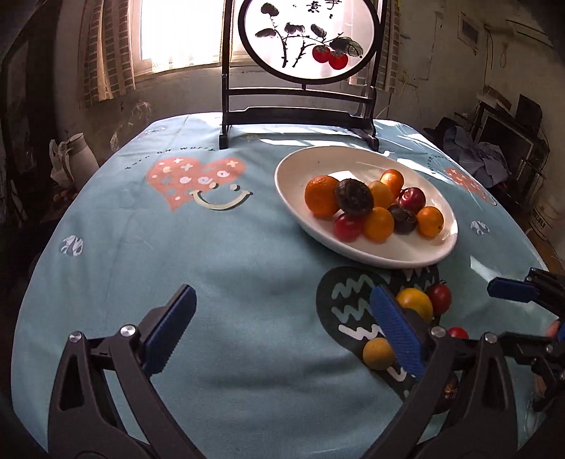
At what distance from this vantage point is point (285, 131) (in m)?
0.472

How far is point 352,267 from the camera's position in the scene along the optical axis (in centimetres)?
19.3

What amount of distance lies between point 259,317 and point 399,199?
0.231 m

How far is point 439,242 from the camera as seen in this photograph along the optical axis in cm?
21.6

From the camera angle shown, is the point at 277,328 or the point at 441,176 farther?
the point at 441,176

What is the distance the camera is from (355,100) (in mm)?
435

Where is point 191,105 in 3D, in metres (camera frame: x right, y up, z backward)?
(-0.447, 0.582, -0.880)

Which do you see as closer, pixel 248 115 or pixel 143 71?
pixel 248 115

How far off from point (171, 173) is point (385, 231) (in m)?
0.299

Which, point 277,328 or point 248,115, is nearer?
point 277,328

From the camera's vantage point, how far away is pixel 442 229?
0.216 meters

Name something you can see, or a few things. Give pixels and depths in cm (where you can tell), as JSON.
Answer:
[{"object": "white jug", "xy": [76, 155]}, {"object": "round painted screen", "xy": [305, 39], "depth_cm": 33.0}, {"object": "white plate", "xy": [293, 184], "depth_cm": 28.5}]

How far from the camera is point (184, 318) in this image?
3.68 inches

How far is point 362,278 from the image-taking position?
0.608ft

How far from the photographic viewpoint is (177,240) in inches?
8.16

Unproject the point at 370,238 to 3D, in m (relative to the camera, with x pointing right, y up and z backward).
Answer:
(0.094, -0.016, -0.220)

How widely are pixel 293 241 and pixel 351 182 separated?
84 millimetres

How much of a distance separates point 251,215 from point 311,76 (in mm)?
354
